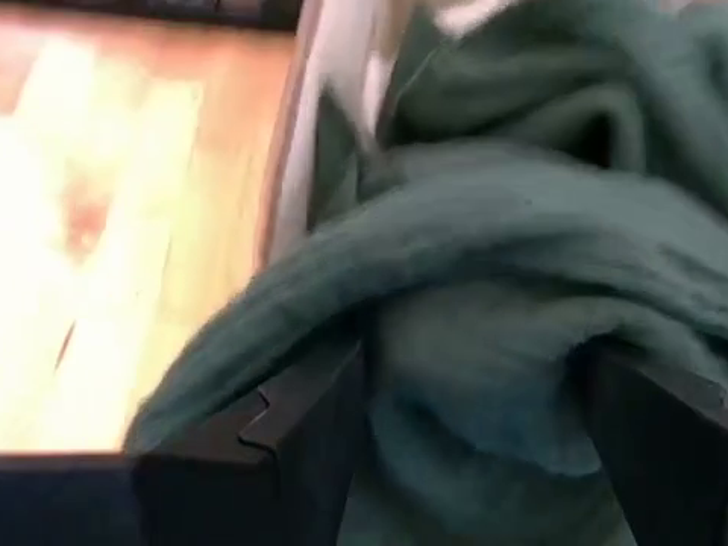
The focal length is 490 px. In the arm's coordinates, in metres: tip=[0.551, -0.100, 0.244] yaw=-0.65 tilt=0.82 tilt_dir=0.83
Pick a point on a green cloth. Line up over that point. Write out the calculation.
Green cloth: pixel (490, 304)
Where the gripper would land: (473, 356)
Error right in the picture: about 0.001 m
Error up in the picture: about 0.006 m
Picture right, in the arm's axes = (cos(yaw), sin(yaw)) = (cos(-0.65), sin(-0.65)) = (0.796, -0.605)
Picture up, in the arm's axes = (-sin(yaw), cos(yaw)) = (0.605, 0.796)
Move = error right * picture right + error up * picture up = 0.001 * (0.796, -0.605) + 0.006 * (0.605, 0.796) = (0.004, 0.004) m
New position = tip + move = (0.551, -0.100) + (0.004, 0.004) = (0.555, -0.096) m
Length of the move = sqrt(0.004^2 + 0.004^2) = 0.006 m
Lined up already (within 0.02 m)? 0.006 < 0.02, so yes
